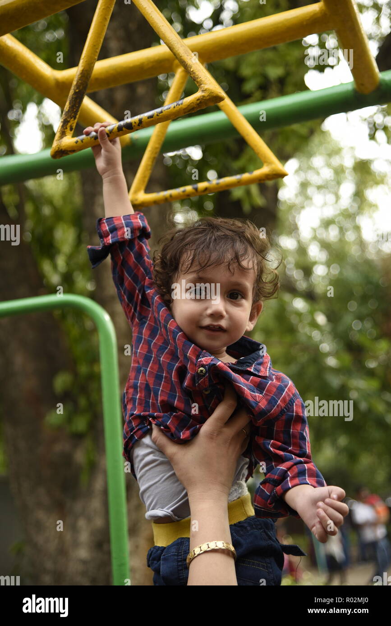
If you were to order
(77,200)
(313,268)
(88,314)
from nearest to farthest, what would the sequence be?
(88,314) → (77,200) → (313,268)

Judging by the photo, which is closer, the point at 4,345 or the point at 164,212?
the point at 164,212

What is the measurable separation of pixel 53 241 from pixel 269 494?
3.27m

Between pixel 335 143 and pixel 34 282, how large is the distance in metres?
5.13

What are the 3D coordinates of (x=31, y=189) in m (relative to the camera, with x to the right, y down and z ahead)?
(-1.12, -0.84, 4.37)

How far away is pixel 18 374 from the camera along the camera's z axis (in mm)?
3586

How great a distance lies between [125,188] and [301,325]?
3888mm

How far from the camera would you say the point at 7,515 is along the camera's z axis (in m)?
9.59

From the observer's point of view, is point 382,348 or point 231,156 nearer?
point 231,156

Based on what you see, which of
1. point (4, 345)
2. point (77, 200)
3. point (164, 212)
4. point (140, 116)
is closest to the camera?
point (140, 116)

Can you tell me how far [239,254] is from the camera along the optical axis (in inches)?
40.4

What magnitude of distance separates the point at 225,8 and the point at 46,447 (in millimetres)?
2584

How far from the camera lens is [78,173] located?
3.71 m

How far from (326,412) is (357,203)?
16.7ft

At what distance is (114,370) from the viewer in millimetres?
1714

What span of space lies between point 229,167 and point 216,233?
2376 millimetres

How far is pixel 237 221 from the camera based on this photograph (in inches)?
46.5

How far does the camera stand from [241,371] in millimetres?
1030

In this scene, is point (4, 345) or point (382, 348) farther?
point (382, 348)

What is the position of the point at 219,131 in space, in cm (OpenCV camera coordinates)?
(5, -41, 144)

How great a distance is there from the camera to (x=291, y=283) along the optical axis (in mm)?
8641

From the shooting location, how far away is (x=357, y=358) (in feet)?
19.5

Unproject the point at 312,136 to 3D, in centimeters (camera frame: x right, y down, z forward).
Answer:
(68, -103, 373)
